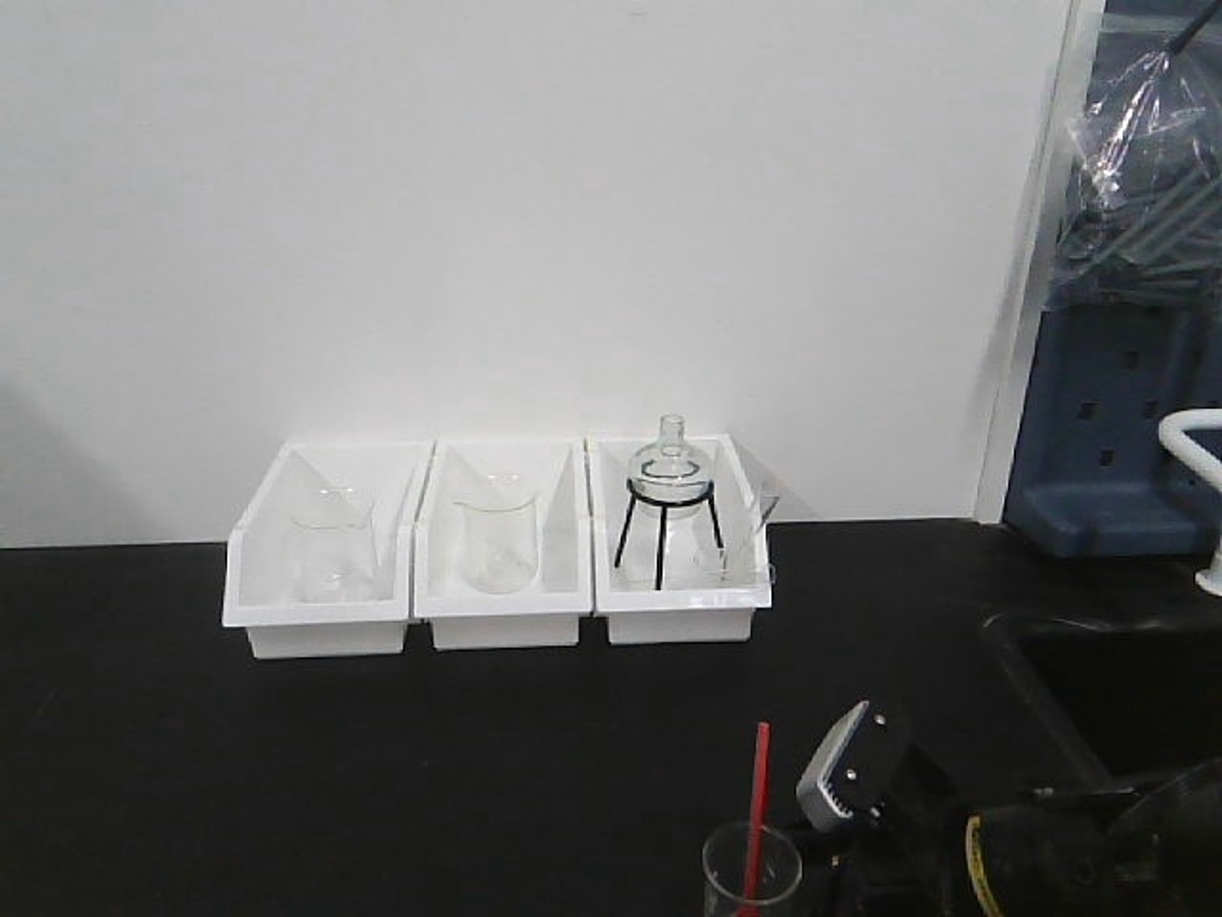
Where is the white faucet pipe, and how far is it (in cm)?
(1173, 430), 83.9 cm
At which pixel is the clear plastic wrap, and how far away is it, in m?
(1144, 201), 0.857 m
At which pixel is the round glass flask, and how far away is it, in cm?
(674, 482), 90.2 cm
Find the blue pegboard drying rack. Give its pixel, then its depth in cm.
(1131, 344), 96.6 cm
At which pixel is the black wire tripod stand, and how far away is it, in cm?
(667, 501), 86.8 cm
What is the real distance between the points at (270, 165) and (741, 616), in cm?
60.3
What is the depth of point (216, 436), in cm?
98.5
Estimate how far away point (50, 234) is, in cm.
88.0
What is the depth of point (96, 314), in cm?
91.6
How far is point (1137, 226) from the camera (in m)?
0.859
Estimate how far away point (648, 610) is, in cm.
82.6
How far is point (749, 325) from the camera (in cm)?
96.0
